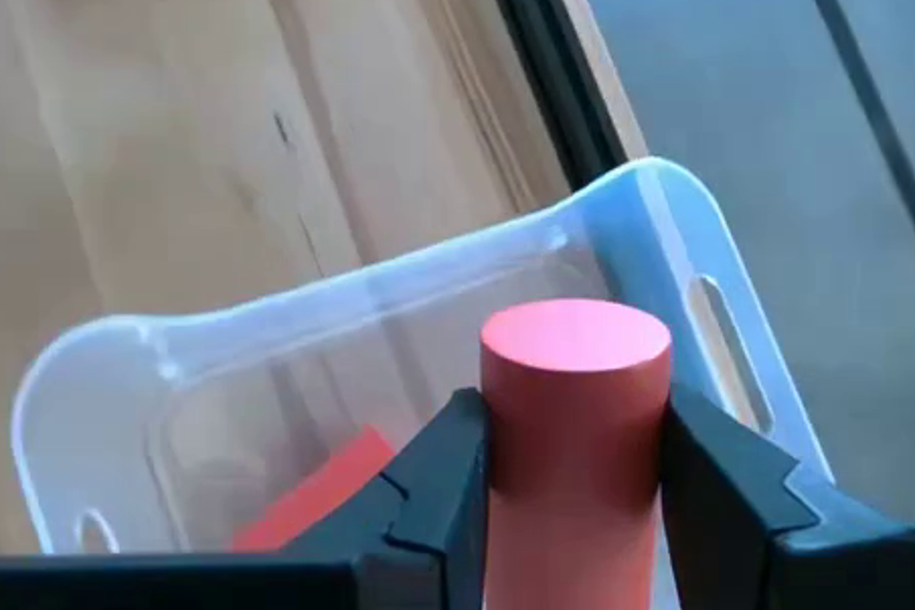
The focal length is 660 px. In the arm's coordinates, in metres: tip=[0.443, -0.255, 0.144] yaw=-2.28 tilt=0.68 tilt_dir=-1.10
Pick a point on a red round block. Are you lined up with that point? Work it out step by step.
Red round block: at (573, 371)
Spot straight below the gripper: (566, 415)
Offset right in the image ≈ -0.008 m
Offset up in the image ≈ 0.003 m
Image right, in the arm's axes = (cos(yaw), sin(yaw)) = (cos(-2.28), sin(-2.28)) = (-0.651, -0.759)
Image up, in the arm's axes = (-sin(yaw), cos(yaw)) = (0.759, -0.651)
Move = offset right × image right + offset up × image up = -0.008 × (-0.651, -0.759) + 0.003 × (0.759, -0.651) = (0.007, 0.004) m
Target = tip + move = (0.443, -0.255) + (0.007, 0.004) = (0.450, -0.251) m
Distance to move = √(0.007² + 0.004²) = 0.008 m
Lined up (within 0.02 m)? 0.008 < 0.02, so yes
